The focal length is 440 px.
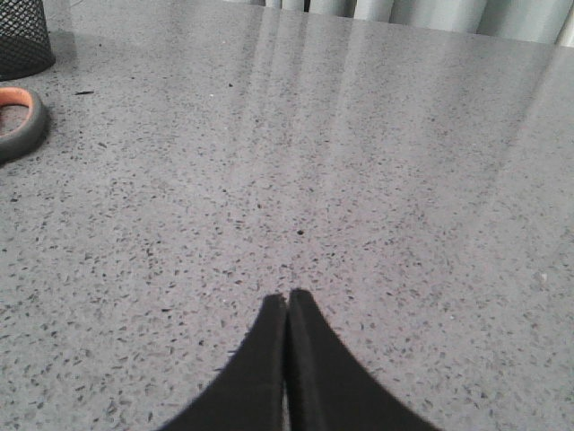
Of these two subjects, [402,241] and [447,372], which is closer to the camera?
[447,372]

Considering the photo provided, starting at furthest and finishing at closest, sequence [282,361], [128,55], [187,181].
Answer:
[128,55] → [187,181] → [282,361]

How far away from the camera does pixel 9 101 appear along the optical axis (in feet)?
0.897

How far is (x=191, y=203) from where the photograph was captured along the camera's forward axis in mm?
220

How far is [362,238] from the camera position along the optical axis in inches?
8.46

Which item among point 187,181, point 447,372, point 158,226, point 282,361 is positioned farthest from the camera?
point 187,181

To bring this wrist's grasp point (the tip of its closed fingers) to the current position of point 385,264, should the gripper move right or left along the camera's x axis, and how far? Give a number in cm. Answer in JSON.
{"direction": "right", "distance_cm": 4.3}

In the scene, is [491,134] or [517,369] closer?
[517,369]

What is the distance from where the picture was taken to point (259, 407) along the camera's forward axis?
66 mm

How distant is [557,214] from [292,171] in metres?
0.154

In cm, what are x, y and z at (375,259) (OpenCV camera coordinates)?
(4.0, 2.5, 20.4)

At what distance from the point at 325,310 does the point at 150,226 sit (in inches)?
3.48

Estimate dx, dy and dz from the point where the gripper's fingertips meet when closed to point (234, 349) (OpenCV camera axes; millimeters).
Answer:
(-21, 19, 40)

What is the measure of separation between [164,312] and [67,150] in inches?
5.05

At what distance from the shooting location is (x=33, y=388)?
0.138 metres

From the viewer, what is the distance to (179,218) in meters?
0.209

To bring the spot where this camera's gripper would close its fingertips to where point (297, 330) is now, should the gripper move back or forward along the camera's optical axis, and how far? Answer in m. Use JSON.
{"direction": "back", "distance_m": 0.026}

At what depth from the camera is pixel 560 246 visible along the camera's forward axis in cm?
23.0

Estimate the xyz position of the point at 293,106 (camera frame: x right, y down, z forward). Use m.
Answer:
(0.003, -0.074, 0.326)

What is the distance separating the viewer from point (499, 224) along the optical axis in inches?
9.37

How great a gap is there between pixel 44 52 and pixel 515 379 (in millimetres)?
358

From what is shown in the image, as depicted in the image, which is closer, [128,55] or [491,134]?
[491,134]

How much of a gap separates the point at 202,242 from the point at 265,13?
407mm

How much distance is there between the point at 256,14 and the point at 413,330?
440 millimetres

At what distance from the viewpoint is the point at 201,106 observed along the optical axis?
307mm

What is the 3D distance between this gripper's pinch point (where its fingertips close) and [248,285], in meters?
0.067

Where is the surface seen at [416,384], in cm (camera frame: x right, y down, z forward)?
(4.4, 6.3, 15.5)
